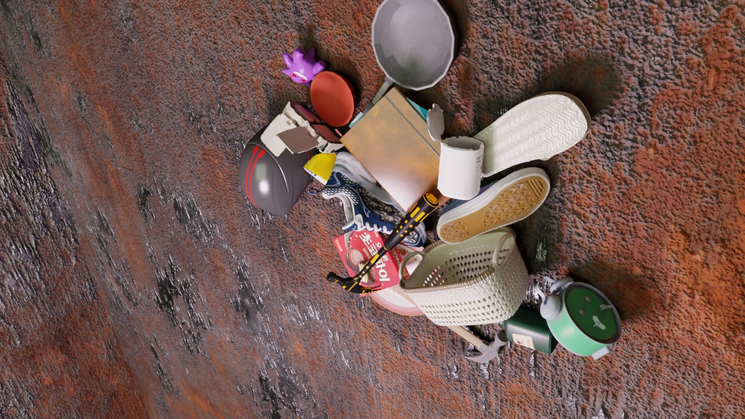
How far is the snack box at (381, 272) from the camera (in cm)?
123.3
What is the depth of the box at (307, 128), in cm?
116.9
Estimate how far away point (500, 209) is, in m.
0.973
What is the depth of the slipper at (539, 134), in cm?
92.6
